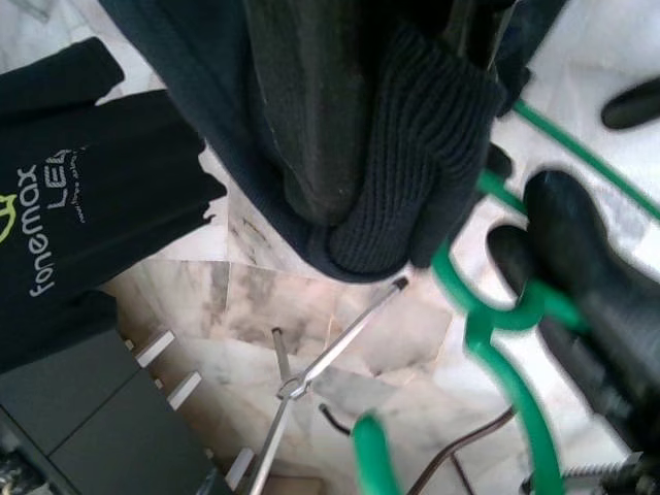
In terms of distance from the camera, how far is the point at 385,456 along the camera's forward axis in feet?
0.369

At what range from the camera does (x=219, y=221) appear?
113.2 cm

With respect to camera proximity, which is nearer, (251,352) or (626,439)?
(626,439)

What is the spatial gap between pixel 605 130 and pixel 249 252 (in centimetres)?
85.7

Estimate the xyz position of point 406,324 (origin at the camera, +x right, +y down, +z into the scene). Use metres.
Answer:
(0.210, 0.179, 1.096)

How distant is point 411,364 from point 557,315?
1060mm

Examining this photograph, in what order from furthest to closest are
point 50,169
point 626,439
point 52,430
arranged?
point 52,430 > point 50,169 > point 626,439

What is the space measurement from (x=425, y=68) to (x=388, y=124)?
0.012 meters

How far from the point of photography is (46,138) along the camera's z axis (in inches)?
21.71

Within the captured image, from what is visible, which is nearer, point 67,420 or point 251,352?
point 67,420

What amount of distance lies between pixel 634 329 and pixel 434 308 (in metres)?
0.945

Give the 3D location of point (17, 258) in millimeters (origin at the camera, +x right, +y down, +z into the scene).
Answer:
(-430, 1, 567)

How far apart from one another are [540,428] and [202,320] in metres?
1.333

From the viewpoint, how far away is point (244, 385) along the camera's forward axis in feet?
4.721

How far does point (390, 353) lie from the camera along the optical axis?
1158 mm

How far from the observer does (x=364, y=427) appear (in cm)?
11.7

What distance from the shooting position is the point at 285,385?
3.154ft

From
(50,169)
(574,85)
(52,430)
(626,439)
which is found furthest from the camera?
(52,430)

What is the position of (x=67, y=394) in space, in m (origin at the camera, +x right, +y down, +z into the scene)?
(-0.662, 0.349, 1.043)

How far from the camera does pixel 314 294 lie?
3.732 ft

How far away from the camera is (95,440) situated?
3.499 ft

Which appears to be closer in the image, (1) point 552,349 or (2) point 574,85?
(1) point 552,349

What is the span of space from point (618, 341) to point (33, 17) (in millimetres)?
1398
